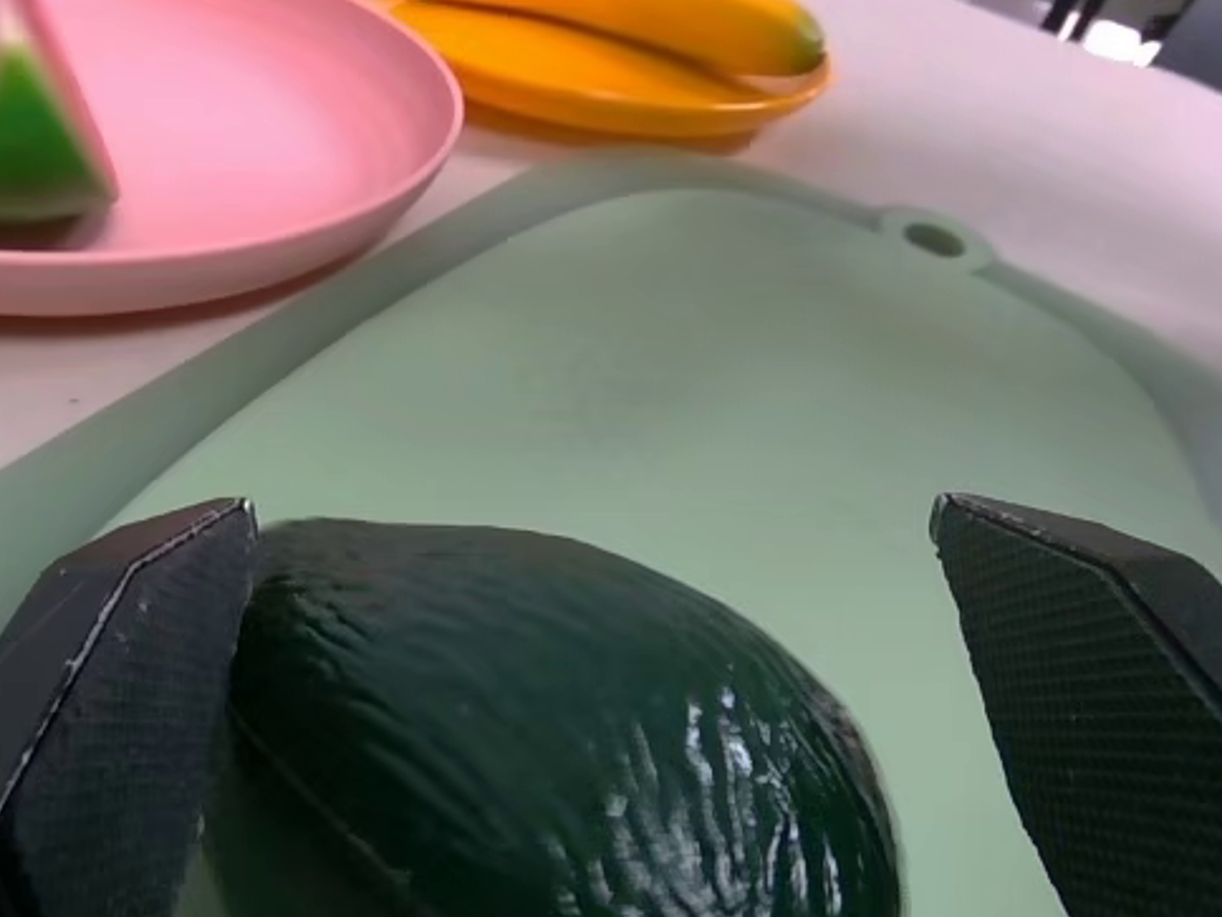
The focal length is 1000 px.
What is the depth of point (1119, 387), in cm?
25.9
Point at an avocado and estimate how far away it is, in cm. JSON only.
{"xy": [559, 804], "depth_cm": 7.2}
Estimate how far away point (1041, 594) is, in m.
0.08
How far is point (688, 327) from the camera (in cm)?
23.7
